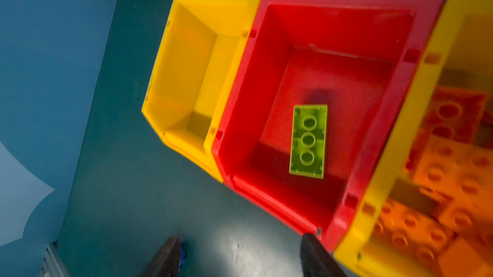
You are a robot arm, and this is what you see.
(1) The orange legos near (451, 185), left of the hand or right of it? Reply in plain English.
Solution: To line up with the orange legos near (451, 185), the gripper must shift right.
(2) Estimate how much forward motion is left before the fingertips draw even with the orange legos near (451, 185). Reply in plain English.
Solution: Projected onto the approach axis, the distance from the fingertips to the orange legos near (451, 185) comes to 3.4 cm.
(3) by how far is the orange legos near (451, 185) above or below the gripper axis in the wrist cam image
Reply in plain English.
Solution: The up/down offset of the orange legos near (451, 185) from the tool axis, in the tool frame, is 0.5 cm up.
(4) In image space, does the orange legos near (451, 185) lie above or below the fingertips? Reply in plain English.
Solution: The orange legos near (451, 185) appears above the fingertips in the photo.
